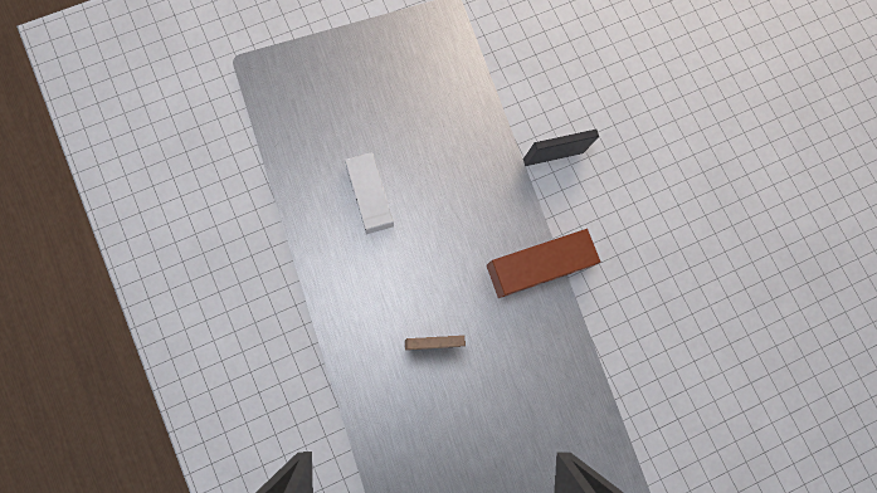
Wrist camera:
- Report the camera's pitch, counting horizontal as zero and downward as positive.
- 76 degrees
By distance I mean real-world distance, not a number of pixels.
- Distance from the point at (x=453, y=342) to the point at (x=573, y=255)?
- 12.5 cm
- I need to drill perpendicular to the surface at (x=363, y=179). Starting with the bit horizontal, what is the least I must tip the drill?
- 90 degrees
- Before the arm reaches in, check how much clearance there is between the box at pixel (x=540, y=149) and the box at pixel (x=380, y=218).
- 12.2 cm
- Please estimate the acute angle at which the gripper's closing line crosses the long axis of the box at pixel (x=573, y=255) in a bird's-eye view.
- 19 degrees
